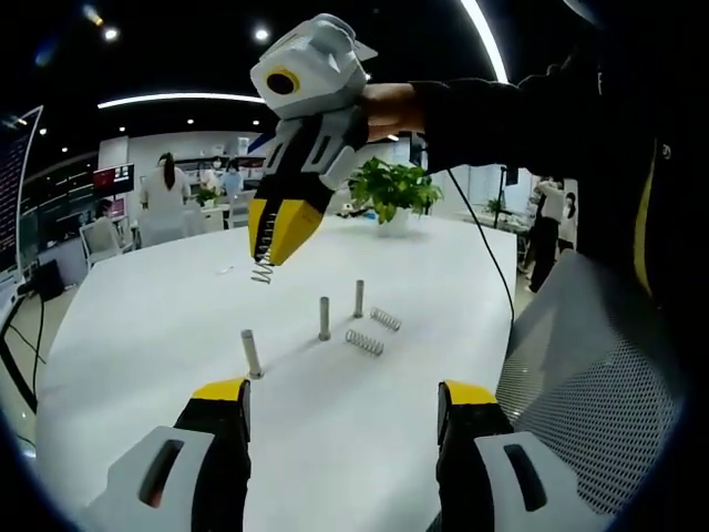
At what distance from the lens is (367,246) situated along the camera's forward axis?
779 millimetres

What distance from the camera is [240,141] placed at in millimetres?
4583

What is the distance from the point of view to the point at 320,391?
216mm

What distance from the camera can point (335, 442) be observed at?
0.526 ft

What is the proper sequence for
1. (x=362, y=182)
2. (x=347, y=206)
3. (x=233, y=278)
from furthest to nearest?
1. (x=347, y=206)
2. (x=362, y=182)
3. (x=233, y=278)

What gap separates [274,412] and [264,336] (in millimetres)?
131

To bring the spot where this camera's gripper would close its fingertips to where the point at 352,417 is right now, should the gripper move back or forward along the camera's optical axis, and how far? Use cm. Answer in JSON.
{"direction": "forward", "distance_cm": 7.2}

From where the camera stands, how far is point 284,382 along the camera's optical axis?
223 mm

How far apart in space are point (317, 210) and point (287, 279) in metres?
0.355

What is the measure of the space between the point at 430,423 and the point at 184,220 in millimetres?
1509

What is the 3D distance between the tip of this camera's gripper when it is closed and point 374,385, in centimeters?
12.9

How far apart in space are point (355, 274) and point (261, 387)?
1.164 feet

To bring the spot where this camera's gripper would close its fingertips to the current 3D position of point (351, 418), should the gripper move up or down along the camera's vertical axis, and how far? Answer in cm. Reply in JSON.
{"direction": "down", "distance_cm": 7.3}

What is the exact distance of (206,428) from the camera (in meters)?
0.055

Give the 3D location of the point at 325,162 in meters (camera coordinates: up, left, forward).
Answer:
(0.076, 0.017, 0.145)

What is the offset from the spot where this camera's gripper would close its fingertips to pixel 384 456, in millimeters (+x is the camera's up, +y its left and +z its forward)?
(-89, -25, 32)

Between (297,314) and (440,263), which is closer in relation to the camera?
(297,314)

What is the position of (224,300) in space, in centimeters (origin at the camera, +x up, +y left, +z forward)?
(-4.7, 23.0, 38.2)

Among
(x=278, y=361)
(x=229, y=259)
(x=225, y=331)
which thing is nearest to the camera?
(x=278, y=361)

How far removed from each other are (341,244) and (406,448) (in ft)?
2.263

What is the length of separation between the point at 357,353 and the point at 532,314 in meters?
0.275

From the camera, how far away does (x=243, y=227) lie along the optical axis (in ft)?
3.600

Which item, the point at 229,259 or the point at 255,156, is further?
the point at 255,156

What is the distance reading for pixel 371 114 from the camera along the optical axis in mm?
167

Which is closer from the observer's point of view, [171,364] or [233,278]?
[171,364]

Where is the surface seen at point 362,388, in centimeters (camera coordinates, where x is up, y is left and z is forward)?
(-11.8, -1.3, 22.3)

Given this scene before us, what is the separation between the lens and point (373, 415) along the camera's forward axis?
0.624ft
